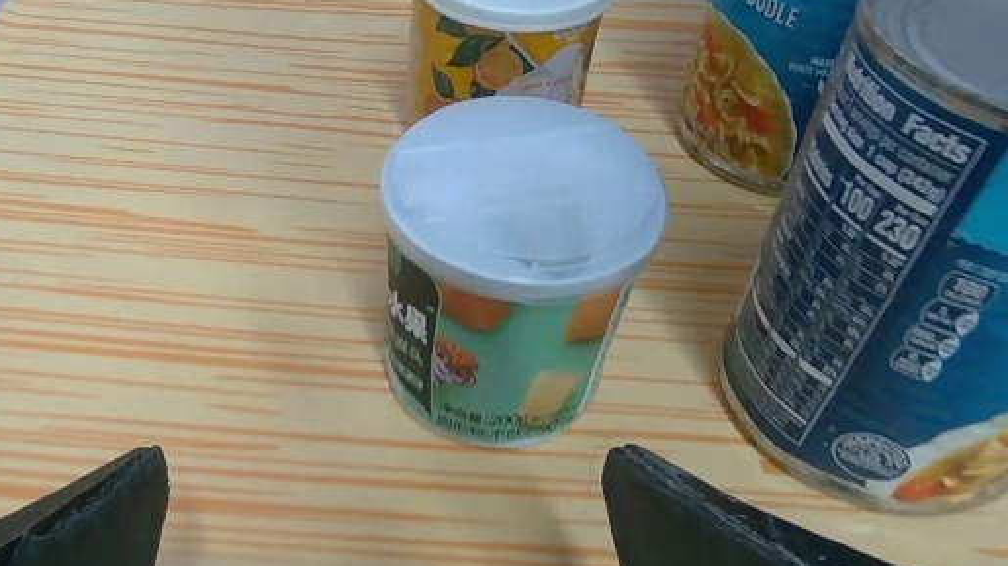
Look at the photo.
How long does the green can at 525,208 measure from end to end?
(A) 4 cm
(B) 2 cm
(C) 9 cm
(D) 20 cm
(C) 9 cm
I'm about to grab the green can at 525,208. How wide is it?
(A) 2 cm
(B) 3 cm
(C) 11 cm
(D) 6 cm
(D) 6 cm
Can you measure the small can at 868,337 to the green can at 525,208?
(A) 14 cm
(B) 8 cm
(B) 8 cm
